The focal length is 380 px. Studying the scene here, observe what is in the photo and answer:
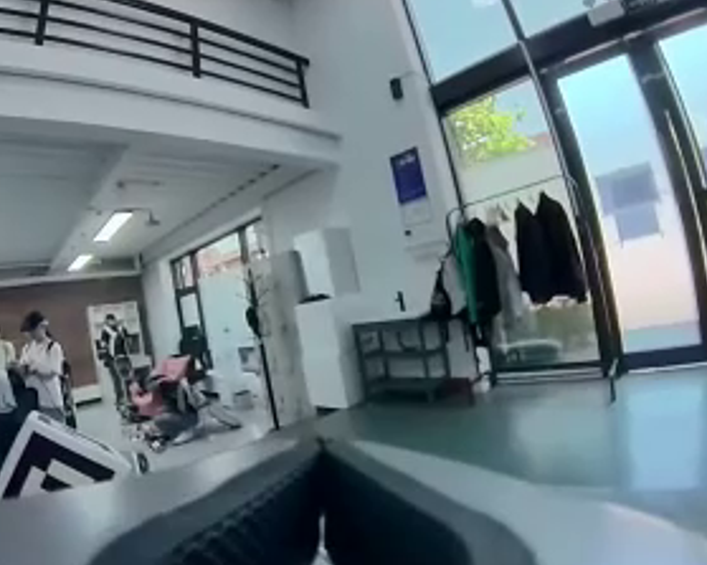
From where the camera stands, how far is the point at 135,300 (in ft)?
19.90

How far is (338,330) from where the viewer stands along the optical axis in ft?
11.34

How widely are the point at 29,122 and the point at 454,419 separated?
3.48 m

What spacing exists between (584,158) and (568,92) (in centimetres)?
55.5

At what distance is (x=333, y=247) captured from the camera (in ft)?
11.99

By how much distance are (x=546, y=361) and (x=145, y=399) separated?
4.51 meters

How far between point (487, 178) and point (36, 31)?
370.3 centimetres

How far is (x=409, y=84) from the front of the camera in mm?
3161

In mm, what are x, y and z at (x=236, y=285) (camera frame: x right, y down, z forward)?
(-1618, 49, 5169)

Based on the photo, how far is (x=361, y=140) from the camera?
3543mm

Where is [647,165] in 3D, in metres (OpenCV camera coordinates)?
(2.176, -0.811, 2.368)

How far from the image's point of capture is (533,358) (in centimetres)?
317.5

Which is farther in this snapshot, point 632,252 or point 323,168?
point 323,168

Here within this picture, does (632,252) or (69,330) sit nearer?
(632,252)

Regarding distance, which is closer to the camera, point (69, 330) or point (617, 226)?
point (617, 226)

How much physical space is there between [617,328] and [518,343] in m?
0.86

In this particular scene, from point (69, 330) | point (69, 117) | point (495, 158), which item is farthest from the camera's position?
point (69, 330)

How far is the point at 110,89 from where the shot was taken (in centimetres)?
218.7

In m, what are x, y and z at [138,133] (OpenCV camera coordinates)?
(-1.534, -1.051, 2.354)

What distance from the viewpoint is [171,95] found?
8.116 ft

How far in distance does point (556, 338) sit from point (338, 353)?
1.89 meters

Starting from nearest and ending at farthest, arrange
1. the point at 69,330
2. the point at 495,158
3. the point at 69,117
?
1. the point at 69,117
2. the point at 495,158
3. the point at 69,330

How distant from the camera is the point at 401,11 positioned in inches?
127.50
